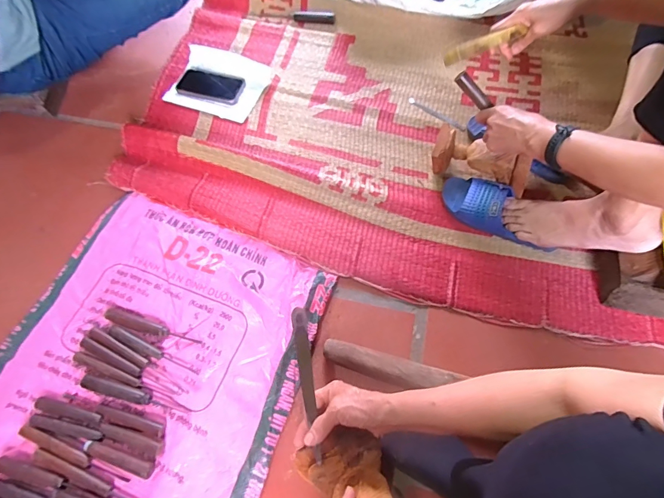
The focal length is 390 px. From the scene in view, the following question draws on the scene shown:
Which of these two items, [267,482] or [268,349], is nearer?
[267,482]

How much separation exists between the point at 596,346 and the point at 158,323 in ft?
2.34

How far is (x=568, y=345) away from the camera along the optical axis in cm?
61.6

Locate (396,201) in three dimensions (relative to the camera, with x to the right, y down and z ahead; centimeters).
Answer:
(12.3, -9.0, 73.0)

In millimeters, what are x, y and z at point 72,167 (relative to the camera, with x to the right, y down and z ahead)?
(-539, -169, 801)

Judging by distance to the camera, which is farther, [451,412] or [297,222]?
[297,222]

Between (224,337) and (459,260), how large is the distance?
1.395 ft

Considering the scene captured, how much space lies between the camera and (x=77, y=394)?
602 millimetres

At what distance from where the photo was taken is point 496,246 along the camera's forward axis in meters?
0.70

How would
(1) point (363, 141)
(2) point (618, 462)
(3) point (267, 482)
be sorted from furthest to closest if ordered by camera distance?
(1) point (363, 141) → (3) point (267, 482) → (2) point (618, 462)

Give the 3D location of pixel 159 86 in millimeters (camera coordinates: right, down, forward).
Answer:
(-396, -373, 883)

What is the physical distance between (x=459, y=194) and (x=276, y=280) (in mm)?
373

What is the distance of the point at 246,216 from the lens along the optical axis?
0.73m

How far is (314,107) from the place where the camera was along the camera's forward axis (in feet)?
2.79

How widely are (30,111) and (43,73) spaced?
5.83 inches

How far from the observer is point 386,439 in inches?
21.70

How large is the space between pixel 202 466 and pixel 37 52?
792mm

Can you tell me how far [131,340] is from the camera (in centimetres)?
63.5

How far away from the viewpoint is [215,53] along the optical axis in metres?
0.89

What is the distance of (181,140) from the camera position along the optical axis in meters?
0.77

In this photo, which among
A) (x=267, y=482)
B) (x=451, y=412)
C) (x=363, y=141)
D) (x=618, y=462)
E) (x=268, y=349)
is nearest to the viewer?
(x=618, y=462)

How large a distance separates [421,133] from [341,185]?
0.22 meters
